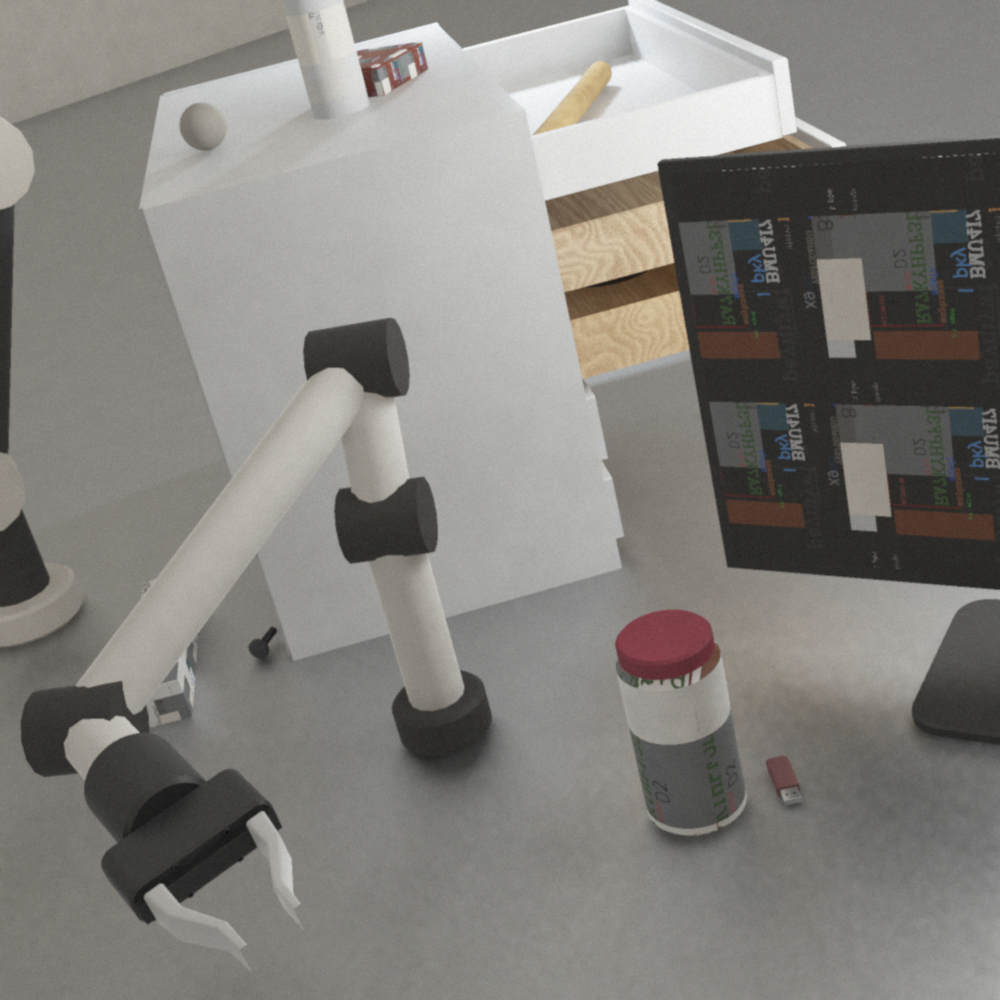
Please tell me whether the bolt at (261, 645) or the point at (310, 913) is farther from the camera.
A) the point at (310, 913)
B) the bolt at (261, 645)
Answer: B)
Taking depth into account, what's the distance between the jar at (680, 722) and the ball at (203, 126)?
A) 1.34 metres
B) 0.67 metres
Answer: B)
farther from camera: the point at (561, 224) than the USB stick at (784, 779)?
A) Yes
B) No
Answer: A)
